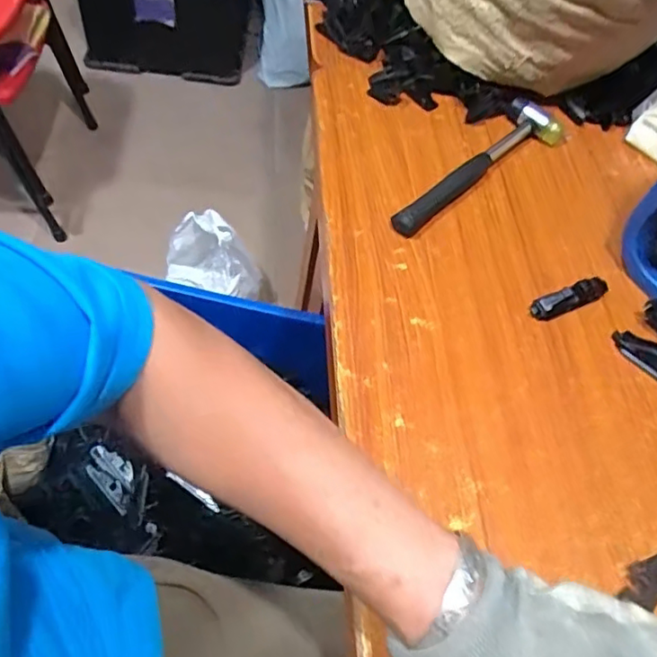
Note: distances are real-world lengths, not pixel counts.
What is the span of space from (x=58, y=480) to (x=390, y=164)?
0.550 metres

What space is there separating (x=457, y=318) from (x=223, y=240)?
60.3 cm

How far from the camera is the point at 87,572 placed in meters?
0.416

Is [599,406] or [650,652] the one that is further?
[599,406]

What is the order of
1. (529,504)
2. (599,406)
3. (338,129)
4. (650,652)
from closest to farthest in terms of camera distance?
(650,652) → (529,504) → (599,406) → (338,129)

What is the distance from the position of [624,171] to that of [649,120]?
0.056m

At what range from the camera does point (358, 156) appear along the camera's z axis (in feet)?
1.926

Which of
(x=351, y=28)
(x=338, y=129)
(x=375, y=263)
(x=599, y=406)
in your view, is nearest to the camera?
(x=599, y=406)

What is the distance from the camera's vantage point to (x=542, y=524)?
1.277 ft

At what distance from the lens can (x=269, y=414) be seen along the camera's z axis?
0.975ft

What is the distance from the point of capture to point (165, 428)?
0.294m

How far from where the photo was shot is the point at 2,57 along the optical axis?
1093 millimetres

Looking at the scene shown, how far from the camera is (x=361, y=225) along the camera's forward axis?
521 millimetres

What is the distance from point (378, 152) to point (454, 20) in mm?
151

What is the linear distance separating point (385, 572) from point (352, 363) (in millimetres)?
179

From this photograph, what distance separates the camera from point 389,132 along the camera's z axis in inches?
24.22

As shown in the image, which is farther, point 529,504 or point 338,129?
point 338,129

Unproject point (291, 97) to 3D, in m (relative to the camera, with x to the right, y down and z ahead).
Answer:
(-0.098, -0.613, 1.572)

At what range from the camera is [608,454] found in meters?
0.427

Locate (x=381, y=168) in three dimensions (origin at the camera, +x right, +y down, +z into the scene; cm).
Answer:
(5.1, -15.5, 57.7)

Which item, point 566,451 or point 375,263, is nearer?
point 566,451

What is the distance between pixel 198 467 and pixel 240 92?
150.5 cm

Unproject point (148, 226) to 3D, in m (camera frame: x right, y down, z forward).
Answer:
(-0.402, -0.227, 1.309)
